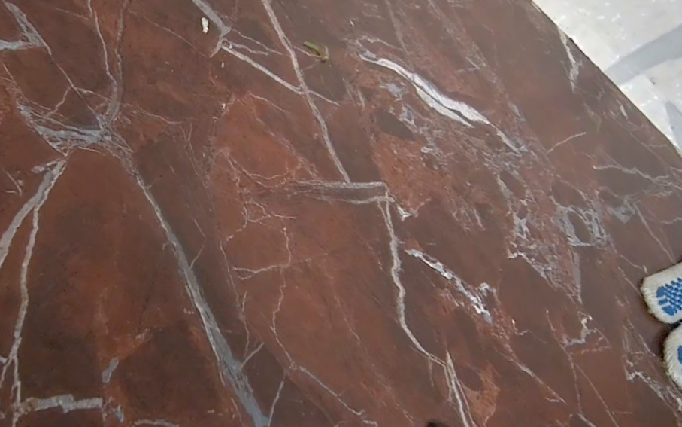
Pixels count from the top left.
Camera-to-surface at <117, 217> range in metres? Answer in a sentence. I'd estimate 0.186 meters.
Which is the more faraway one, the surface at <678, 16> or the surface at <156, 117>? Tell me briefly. Looks like the surface at <678, 16>.
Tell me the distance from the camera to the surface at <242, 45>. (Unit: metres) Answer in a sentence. Its depth is about 0.259 meters.
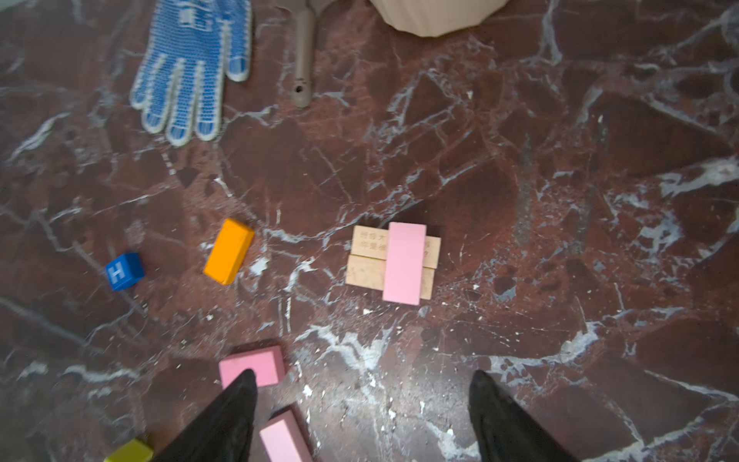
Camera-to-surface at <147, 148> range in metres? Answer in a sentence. I'd estimate 0.306 meters.
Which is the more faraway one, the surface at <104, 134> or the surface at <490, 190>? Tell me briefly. Looks like the surface at <104, 134>.
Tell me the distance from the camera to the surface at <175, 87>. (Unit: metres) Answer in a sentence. Its depth is about 0.293 meters.
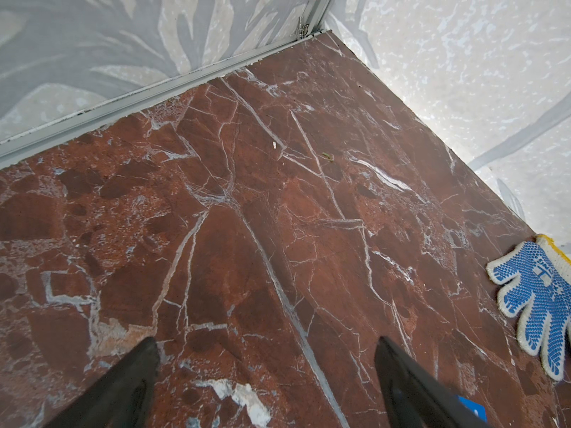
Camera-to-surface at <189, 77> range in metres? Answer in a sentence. I'd estimate 0.313 meters.
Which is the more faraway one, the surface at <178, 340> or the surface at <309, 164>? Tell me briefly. Looks like the surface at <309, 164>.
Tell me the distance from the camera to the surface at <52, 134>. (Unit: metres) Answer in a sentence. Its depth is about 0.208 meters.
